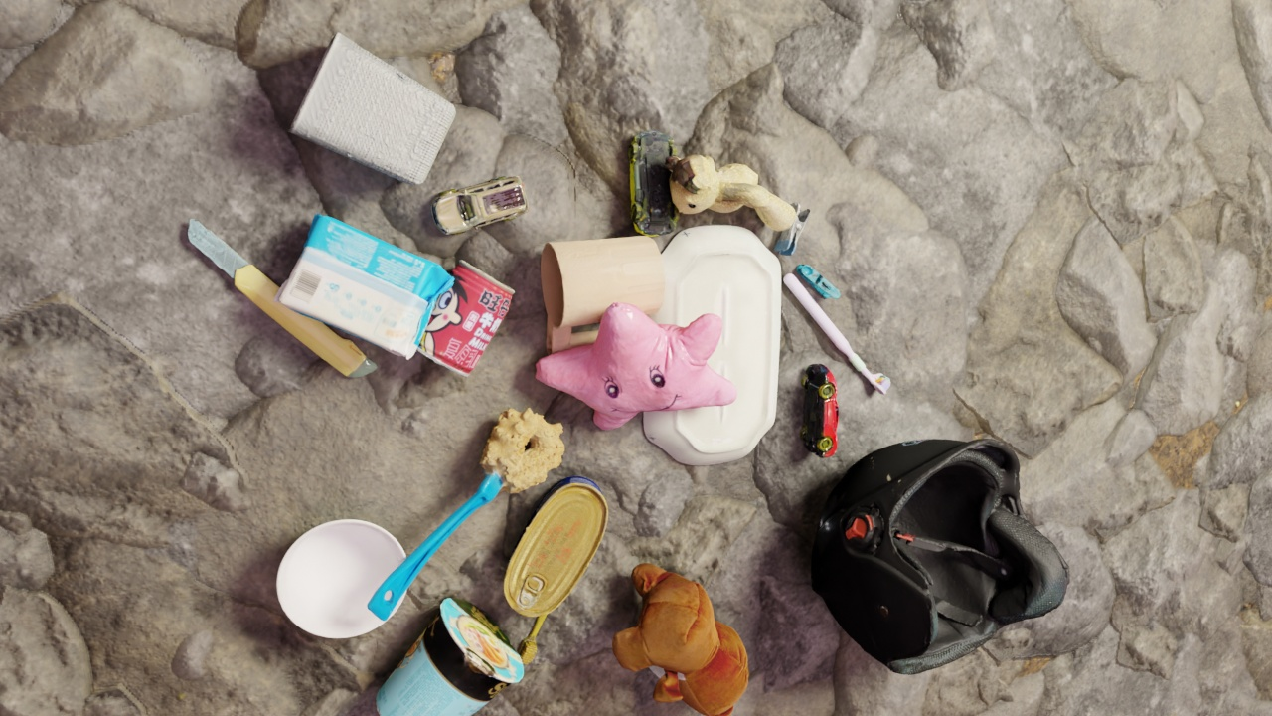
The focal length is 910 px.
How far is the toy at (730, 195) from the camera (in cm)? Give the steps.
Edges: (669, 187), (795, 210)
Real size ≈ 12.9 cm
Apparent size = √((795 − 669)² + (210 − 187)²) = 128 px
Distance from the camera = focal length × real size / apparent size = 910 × 12.9 / 128 = 91.7 cm
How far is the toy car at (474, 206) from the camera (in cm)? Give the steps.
Edges: (433, 217), (525, 194)
Real size ≈ 9.0 cm
Apparent size = √((525 − 433)² + (217 − 194)²) = 95 px
Distance from the camera = focal length × real size / apparent size = 910 × 9.0 / 95 = 86.2 cm
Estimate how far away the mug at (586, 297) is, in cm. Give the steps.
Edges: (541, 290), (664, 290)
Real size ≈ 12.2 cm
Apparent size = 664 − 541 = 123 px
Distance from the camera = focal length × real size / apparent size = 910 × 12.2 / 123 = 90.3 cm
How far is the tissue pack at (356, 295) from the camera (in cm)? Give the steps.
Edges: (299, 258), (431, 316)
Real size ≈ 12.9 cm
Apparent size = √((431 − 299)² + (316 − 258)²) = 144 px
Distance from the camera = focal length × real size / apparent size = 910 × 12.9 / 144 = 81.5 cm
